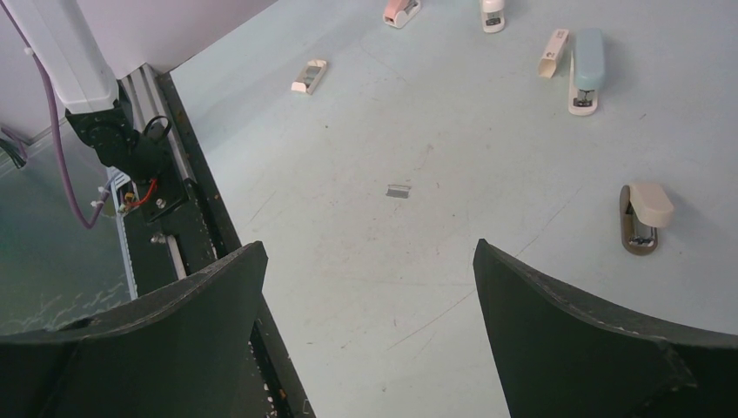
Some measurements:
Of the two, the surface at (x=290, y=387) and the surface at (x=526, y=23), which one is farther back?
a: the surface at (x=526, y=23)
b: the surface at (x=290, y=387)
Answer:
a
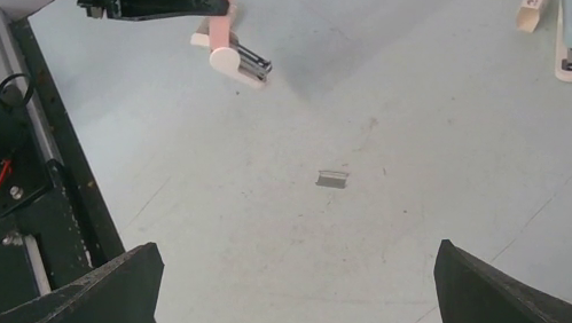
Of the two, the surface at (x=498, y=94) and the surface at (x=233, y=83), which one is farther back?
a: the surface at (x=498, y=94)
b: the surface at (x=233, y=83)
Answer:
b
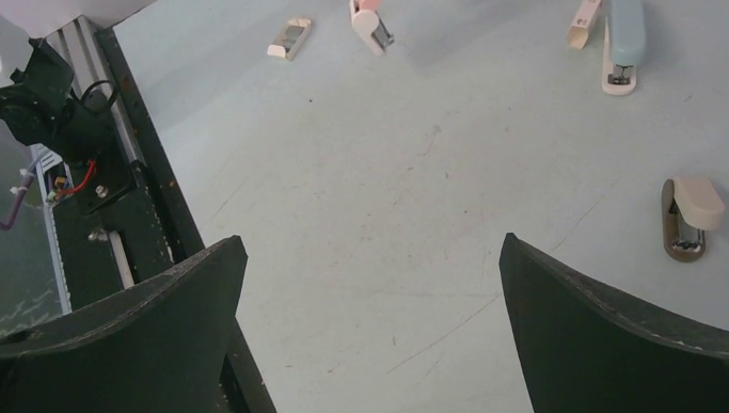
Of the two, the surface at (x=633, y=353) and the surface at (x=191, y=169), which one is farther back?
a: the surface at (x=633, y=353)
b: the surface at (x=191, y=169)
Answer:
b
